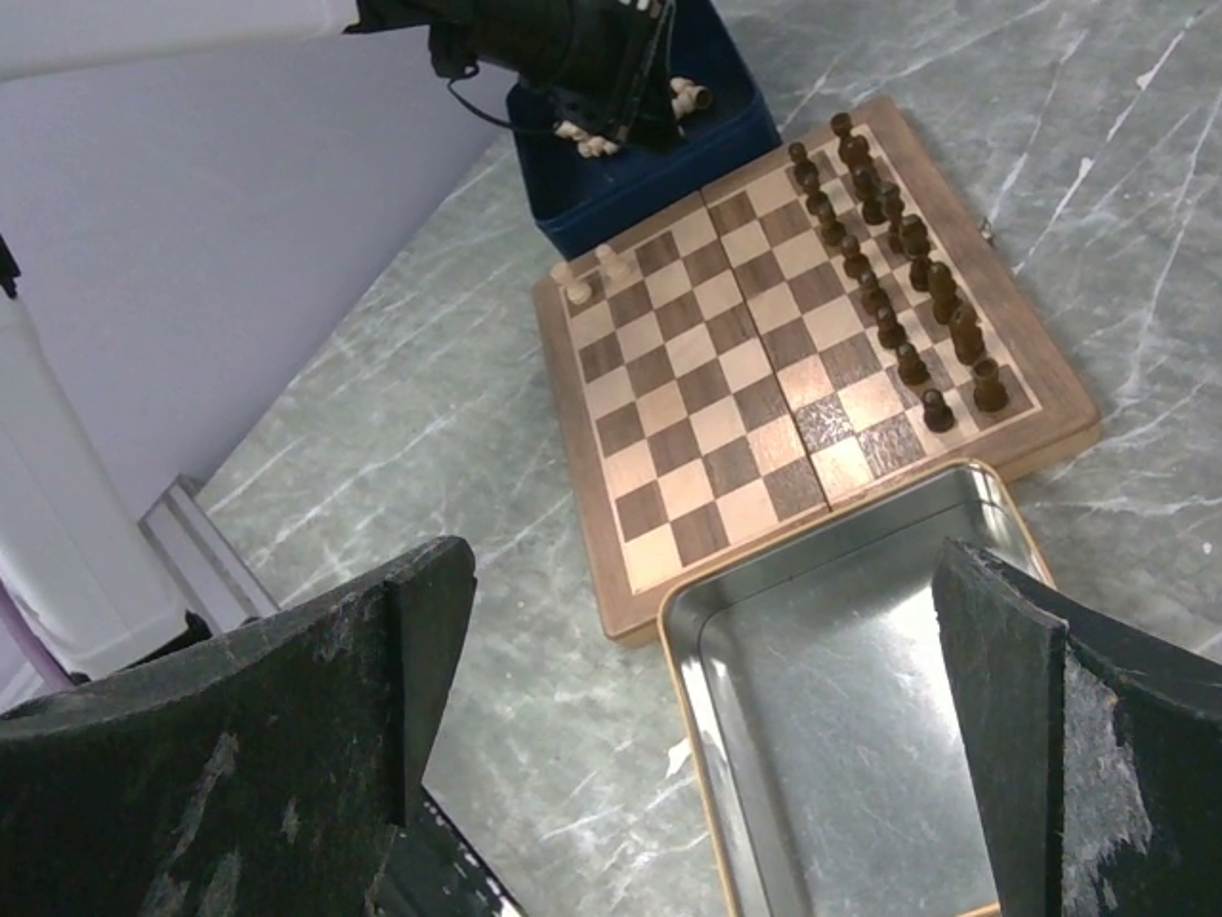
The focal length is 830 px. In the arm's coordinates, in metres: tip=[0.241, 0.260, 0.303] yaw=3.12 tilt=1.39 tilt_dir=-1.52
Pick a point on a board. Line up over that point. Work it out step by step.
Board: at (737, 409)
Where the gripper would land: (947, 777)
Error right in the picture ≈ -0.094 m
Error up in the picture ≈ 0.207 m
Picture right, in the arm's axes = (cos(yaw), sin(yaw)) = (cos(3.12), sin(3.12)) = (-1.000, 0.022)
Picture up, in the arm's axes = (-sin(yaw), cos(yaw)) = (-0.022, -1.000)
Move = error right · picture right + error up · picture up = -0.094 · (-1.000, 0.022) + 0.207 · (-0.022, -1.000) = (0.089, -0.209) m
Goal = tip + move = (0.241, 0.260) + (0.089, -0.209) = (0.330, 0.051) m
Distance to move = √(0.089² + (-0.209)²) = 0.227 m
Lined up to begin with (within 0.02 m)? 0.227 ≥ 0.02, so no
